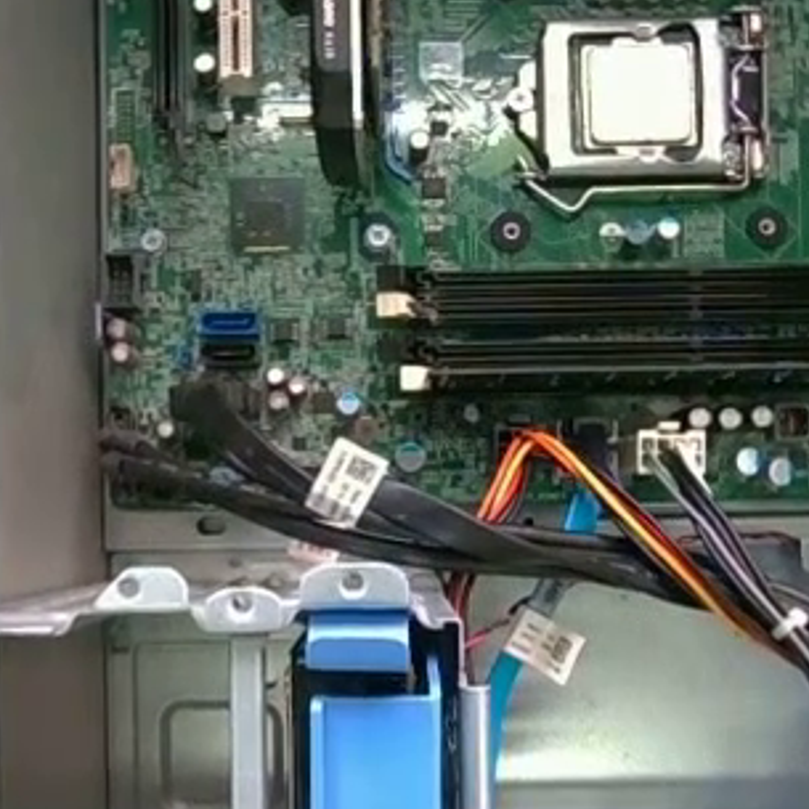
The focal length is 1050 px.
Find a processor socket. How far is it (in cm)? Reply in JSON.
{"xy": [624, 102], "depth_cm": 30.2}
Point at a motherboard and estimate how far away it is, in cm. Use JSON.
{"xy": [478, 157], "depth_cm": 30.7}
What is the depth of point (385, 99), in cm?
30.1
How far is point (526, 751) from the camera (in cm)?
32.5
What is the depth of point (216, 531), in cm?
32.1
